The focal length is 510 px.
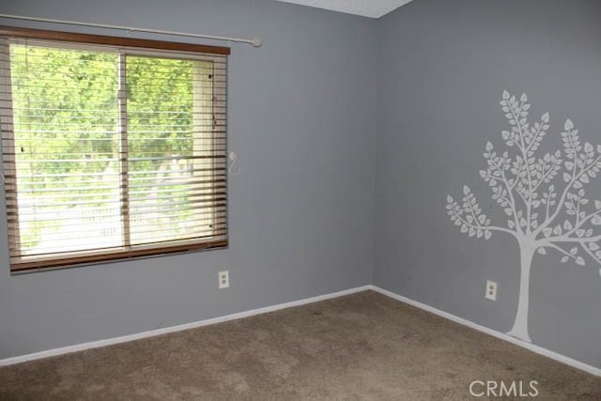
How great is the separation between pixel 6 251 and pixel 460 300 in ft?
9.27

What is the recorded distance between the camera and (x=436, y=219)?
3.67m

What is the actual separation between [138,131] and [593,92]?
2.58 meters

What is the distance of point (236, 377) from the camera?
108 inches

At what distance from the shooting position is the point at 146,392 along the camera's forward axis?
2582 mm

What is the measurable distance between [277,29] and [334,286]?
1.97m

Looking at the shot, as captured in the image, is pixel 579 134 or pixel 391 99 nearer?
pixel 579 134

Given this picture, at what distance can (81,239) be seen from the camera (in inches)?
119

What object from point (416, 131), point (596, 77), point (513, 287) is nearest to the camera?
point (596, 77)

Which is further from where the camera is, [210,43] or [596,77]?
[210,43]

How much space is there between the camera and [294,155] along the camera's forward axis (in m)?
3.72

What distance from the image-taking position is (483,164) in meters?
3.32

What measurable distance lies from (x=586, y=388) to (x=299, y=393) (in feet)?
4.85

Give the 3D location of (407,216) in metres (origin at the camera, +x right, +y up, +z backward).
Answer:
(0.81, -0.12, -3.89)

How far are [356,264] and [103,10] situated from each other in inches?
100

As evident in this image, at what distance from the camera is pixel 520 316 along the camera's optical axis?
315cm

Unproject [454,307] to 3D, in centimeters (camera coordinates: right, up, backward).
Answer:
(107, -75, -358)

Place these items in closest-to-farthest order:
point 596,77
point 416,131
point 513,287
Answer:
point 596,77 < point 513,287 < point 416,131

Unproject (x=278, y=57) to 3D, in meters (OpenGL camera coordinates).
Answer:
(-0.15, 0.99, -3.57)

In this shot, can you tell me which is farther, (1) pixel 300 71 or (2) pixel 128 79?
(1) pixel 300 71

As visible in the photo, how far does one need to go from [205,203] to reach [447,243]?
1.69 meters

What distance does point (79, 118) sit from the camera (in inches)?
116

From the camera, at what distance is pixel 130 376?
2742mm
